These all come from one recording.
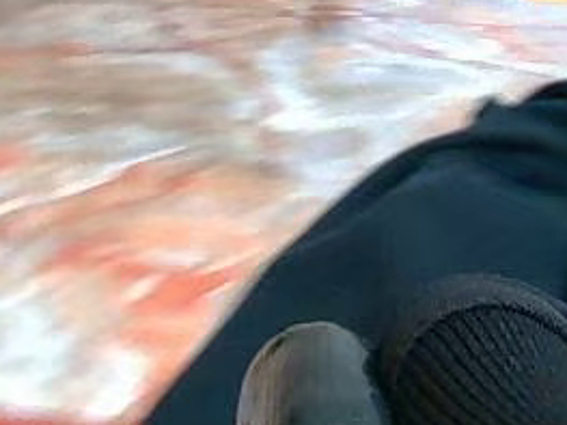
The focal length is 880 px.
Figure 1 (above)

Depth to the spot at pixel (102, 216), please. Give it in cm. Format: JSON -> {"estimate_cm": 45.2}
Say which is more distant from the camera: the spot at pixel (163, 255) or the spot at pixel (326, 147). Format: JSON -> {"estimate": "spot at pixel (326, 147)"}
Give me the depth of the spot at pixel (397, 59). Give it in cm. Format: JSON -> {"estimate_cm": 74.5}
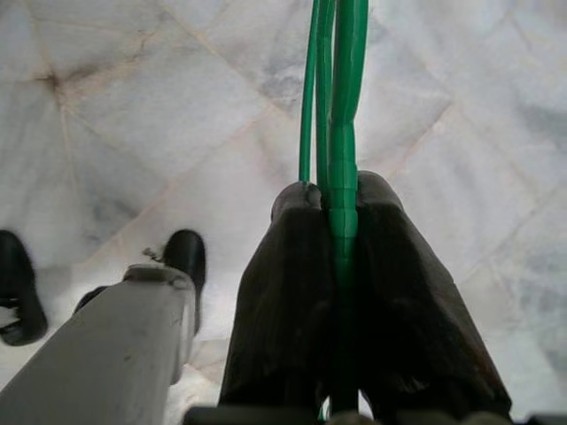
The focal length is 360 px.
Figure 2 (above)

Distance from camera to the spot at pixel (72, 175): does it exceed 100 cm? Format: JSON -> {"estimate": false}
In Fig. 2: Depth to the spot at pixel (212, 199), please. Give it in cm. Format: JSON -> {"estimate_cm": 62.6}
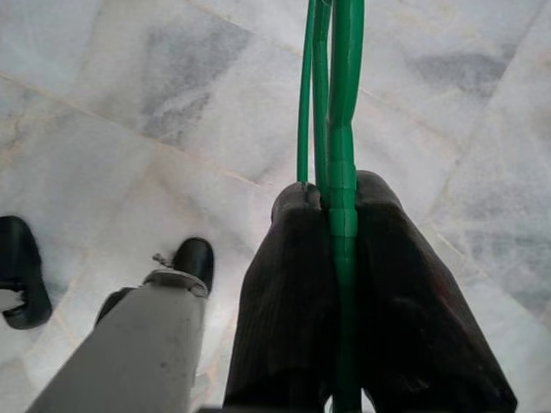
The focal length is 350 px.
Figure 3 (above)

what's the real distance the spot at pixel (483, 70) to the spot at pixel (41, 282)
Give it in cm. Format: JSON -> {"estimate_cm": 89.0}
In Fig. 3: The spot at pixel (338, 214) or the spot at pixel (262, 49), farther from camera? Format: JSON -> {"estimate": "spot at pixel (262, 49)"}
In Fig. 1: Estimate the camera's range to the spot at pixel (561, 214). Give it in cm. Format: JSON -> {"estimate_cm": 35.1}
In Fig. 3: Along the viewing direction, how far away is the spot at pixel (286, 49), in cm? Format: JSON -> {"estimate_cm": 62.5}
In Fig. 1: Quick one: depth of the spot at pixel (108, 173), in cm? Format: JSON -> {"estimate_cm": 50.5}
